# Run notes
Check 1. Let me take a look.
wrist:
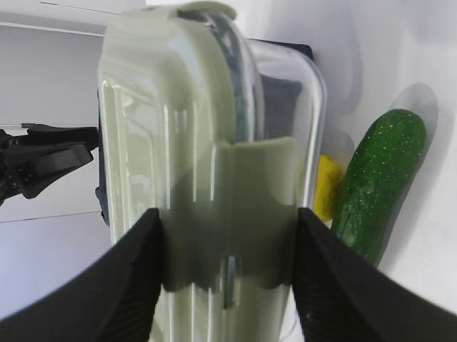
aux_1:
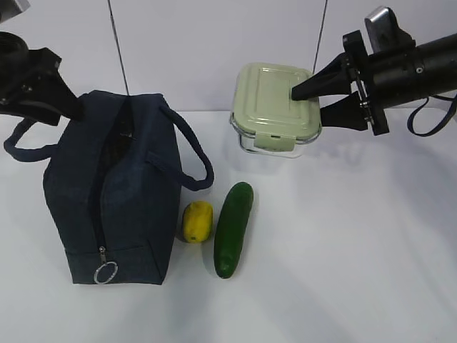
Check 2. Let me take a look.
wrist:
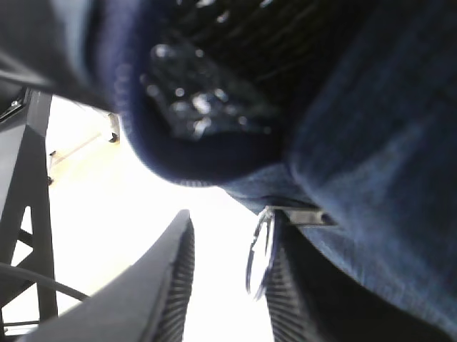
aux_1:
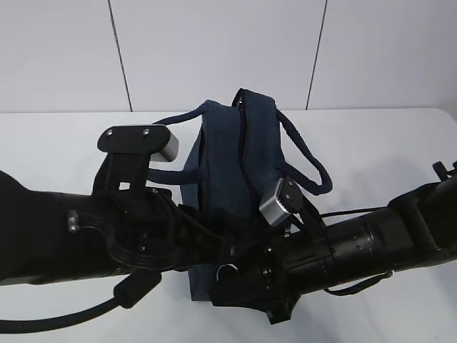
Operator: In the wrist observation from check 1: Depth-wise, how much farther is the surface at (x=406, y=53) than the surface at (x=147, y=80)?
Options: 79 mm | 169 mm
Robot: 169 mm
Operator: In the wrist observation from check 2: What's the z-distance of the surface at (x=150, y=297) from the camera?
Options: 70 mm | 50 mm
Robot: 70 mm
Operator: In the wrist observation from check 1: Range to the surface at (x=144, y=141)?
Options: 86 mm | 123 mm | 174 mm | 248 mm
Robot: 123 mm
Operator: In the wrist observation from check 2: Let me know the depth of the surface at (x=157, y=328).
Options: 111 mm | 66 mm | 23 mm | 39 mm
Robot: 66 mm
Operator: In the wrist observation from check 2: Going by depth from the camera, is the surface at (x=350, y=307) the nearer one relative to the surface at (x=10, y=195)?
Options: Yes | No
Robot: Yes
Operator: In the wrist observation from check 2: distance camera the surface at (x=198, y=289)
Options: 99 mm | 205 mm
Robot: 205 mm
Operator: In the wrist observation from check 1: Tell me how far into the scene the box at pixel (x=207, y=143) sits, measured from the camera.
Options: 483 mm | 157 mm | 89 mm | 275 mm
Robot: 89 mm
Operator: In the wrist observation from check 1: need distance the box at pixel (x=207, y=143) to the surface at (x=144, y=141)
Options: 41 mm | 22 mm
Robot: 41 mm
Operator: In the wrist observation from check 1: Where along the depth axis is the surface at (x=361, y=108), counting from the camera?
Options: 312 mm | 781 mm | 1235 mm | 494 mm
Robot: 312 mm
